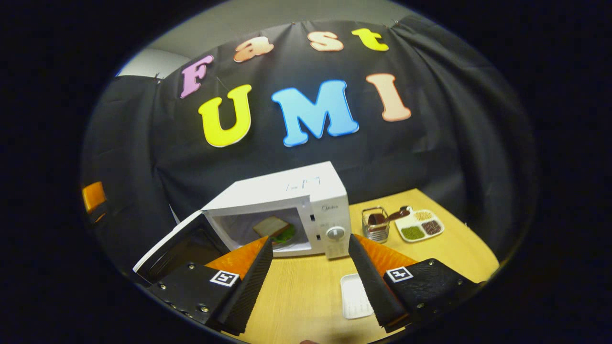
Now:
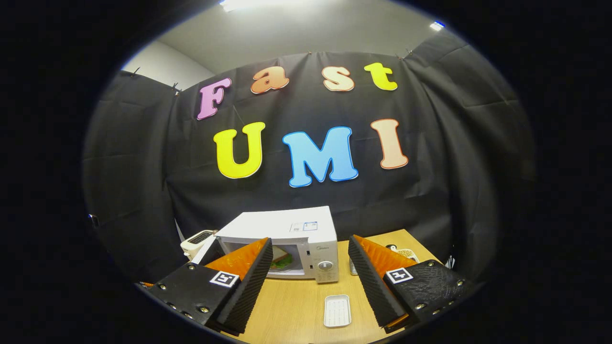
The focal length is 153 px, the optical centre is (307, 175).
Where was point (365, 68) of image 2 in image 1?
[353, 32]
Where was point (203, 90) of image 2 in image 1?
[185, 70]
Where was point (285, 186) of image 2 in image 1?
[279, 147]
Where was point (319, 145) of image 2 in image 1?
[313, 100]
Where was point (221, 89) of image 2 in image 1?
[203, 65]
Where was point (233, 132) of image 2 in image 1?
[218, 99]
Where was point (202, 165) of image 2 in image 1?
[190, 140]
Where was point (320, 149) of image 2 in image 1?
[314, 103]
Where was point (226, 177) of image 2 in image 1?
[215, 146]
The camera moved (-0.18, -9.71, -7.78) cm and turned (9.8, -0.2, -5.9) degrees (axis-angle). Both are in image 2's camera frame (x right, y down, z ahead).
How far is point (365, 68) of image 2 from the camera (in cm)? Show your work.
Match in image 1: (353, 32)
Lens distortion: too large to triangulate
Estimated depth ≈ 69.9 cm
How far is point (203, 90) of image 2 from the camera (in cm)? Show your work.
Match in image 1: (185, 70)
Lens distortion: too large to triangulate
Estimated depth ≈ 68.8 cm
